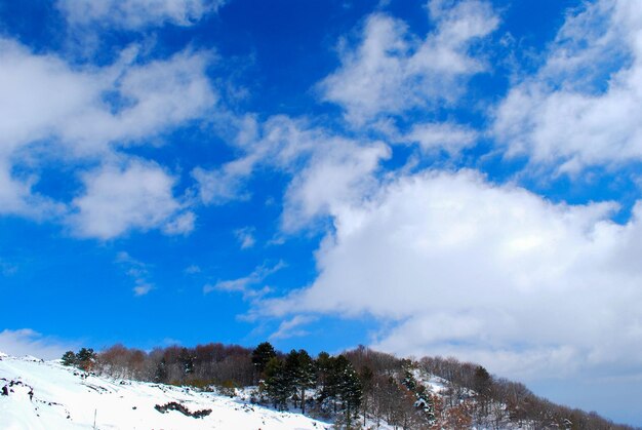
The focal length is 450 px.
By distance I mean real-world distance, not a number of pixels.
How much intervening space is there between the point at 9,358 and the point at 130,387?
15.0 metres

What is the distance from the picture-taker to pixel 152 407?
45.3 m

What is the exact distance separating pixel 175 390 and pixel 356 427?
27.8 metres

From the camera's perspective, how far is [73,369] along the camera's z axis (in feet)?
182

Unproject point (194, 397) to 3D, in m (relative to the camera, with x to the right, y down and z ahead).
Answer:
(-17.45, 25.15, 62.53)

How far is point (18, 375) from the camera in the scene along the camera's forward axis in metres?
38.5

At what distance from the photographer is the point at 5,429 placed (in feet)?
72.8

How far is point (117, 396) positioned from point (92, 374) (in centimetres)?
1447

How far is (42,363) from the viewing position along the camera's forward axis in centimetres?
5350

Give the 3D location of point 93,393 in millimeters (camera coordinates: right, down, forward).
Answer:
(-20660, 16230, 41281)

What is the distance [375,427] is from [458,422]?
708 inches

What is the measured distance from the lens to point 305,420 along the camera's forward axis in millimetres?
64750

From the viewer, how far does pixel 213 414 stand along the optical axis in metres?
52.1

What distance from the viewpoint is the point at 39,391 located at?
35188 mm

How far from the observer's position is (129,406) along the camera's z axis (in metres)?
42.1

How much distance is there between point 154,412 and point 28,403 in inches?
670

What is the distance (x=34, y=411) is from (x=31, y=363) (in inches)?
1031

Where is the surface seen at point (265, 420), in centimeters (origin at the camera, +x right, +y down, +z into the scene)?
(-702, 2577, 5703)
